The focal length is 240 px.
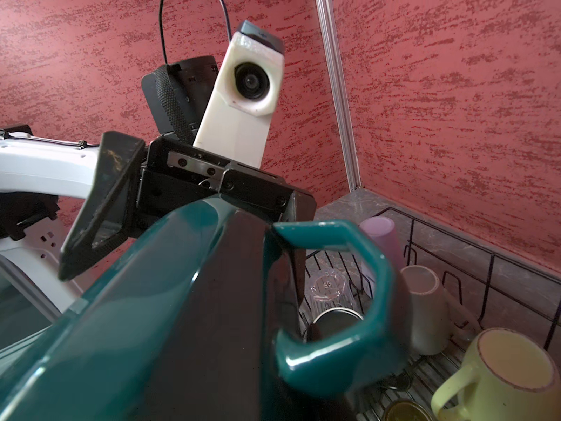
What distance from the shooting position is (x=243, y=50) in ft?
0.412

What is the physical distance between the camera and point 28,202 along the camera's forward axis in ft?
1.121

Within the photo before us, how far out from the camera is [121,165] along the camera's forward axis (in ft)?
0.415

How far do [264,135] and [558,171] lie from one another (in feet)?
1.601

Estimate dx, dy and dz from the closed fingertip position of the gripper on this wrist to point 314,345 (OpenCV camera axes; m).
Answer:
(0.002, -0.020, -0.041)

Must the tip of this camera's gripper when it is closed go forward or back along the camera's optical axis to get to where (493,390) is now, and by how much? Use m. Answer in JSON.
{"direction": "forward", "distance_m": 0.117}

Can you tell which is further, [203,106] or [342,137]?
[342,137]

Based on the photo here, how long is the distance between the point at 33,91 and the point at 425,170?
0.947 metres

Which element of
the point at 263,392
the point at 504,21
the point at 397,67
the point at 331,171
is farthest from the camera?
the point at 331,171

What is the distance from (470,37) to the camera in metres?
0.385

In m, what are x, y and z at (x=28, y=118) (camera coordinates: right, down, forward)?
(-0.578, -0.197, 0.569)

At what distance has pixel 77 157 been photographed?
0.258 metres

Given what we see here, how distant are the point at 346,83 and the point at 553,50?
1.664ft

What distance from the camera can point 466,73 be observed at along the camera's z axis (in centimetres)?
41.3

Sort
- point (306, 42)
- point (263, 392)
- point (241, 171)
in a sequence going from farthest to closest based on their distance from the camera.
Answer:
point (306, 42), point (241, 171), point (263, 392)

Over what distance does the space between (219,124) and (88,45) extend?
0.637 metres

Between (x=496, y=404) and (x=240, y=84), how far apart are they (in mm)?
338

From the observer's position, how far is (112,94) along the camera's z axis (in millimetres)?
601

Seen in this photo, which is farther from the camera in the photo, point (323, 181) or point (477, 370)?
point (323, 181)

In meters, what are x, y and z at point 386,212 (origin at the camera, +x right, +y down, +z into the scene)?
(0.319, 0.006, 0.690)

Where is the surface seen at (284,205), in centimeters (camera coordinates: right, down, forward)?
(0.4, -0.4, 18.0)

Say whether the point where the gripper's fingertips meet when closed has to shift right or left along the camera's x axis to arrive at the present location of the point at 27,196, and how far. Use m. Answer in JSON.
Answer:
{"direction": "left", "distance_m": 0.349}

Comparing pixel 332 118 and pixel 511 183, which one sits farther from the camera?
pixel 332 118

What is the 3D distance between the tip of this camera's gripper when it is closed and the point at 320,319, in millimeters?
254

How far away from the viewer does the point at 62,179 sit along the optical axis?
0.271m

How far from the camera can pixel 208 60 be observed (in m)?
0.210

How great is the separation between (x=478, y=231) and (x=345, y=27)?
23.86 inches
